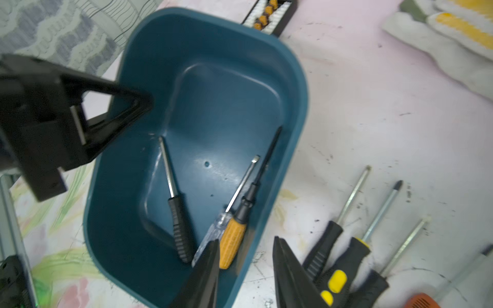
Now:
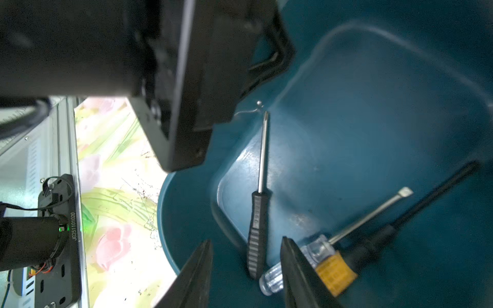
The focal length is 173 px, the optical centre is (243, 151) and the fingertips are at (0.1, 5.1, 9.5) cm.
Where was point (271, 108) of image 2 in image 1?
[163, 133]
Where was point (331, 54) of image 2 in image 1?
[186, 86]
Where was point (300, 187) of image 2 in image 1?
[200, 182]
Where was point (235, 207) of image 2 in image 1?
[163, 216]
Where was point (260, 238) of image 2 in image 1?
[181, 230]
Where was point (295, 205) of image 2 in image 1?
[201, 196]
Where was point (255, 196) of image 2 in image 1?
[169, 201]
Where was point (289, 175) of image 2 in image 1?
[191, 176]
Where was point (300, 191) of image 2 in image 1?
[201, 185]
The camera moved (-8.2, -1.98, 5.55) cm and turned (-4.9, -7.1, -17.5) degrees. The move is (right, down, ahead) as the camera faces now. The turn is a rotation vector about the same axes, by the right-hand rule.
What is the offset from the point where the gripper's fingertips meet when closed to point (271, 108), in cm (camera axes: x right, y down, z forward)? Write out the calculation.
Same point in image 1: (163, 133)
Lens distortion: small
Without the rotation = (163, 133) rotated by (4.9, 7.1, 17.5) degrees = (197, 100)
Disparity in x = 197 - 271 = -74 px
Pixels from centre = 197 - 243 = -46 px
Depth = (focal length * move right - pixels from centre * move ahead) / disparity = (173 * (-8.2) - (-46) * 5.55) / (-74) = (-1418.6 - (-255.3)) / (-74) = -1163.3 / (-74) = 15.7 cm
Right of the camera ~ 2.5 cm
Down from the camera ~ -3.6 cm
Offset = (right, down, depth) - fingertips = (2.5, -3.6, 15.7) - (0.1, 5.1, 9.5) = (2.4, -8.7, 6.2) cm
Would closing now pinch that exact spot? no
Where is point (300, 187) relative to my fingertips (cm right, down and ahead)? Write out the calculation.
Same point in image 1: (200, 182)
Lens distortion: small
Without the rotation = (200, 182) rotated by (4.9, 7.1, 17.5) degrees = (217, 156)
Disparity in x = 217 - 300 = -83 px
Pixels from centre = 217 - 243 = -26 px
Depth = (focal length * move right - pixels from centre * move ahead) / disparity = (173 * (-8.2) - (-26) * 5.55) / (-83) = (-1418.6 - (-144.3)) / (-83) = -1274.3 / (-83) = 15.4 cm
Right of the camera ~ 5.0 cm
Down from the camera ~ 3.0 cm
Offset = (right, down, depth) - fingertips = (5.0, 3.0, 15.4) - (0.1, 5.1, 9.5) = (4.9, -2.1, 5.9) cm
Would closing now pinch that exact spot? no
